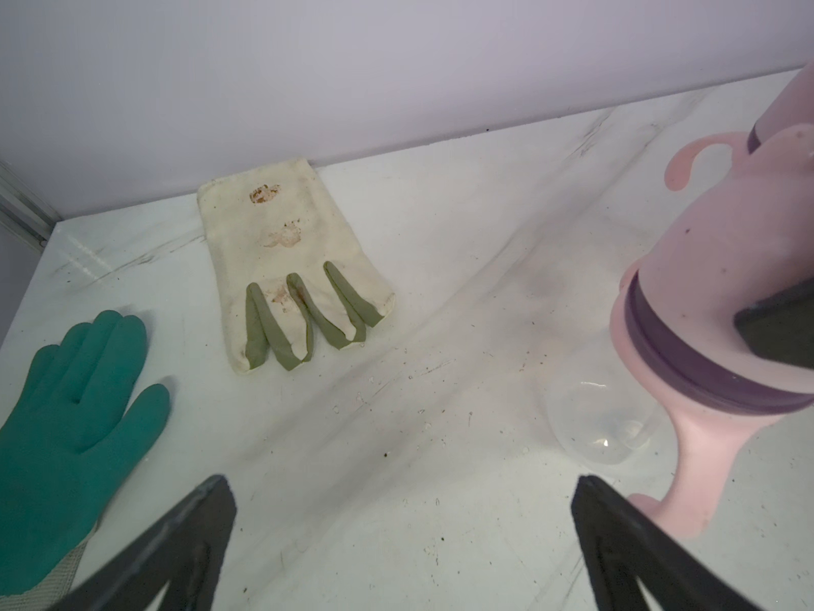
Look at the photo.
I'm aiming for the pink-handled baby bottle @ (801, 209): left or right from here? My answer: right.
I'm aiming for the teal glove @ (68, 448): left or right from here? My answer: left.
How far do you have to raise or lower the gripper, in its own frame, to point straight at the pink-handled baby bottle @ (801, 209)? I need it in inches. Shift 2.6 inches up.
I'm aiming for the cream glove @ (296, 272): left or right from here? My answer: left.
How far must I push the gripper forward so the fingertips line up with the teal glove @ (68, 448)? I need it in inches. About 4.3 inches, forward only.
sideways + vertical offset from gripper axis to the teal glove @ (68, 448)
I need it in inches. The sideways and vertical offset from the gripper's axis to the teal glove @ (68, 448) is 9.4 inches left and 4.2 inches down.
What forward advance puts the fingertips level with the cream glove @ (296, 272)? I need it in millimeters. The cream glove @ (296, 272) is 236 millimeters ahead.
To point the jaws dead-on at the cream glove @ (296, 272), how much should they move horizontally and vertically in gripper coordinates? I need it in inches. It's 4.1 inches left and 1.4 inches down in the gripper's frame.
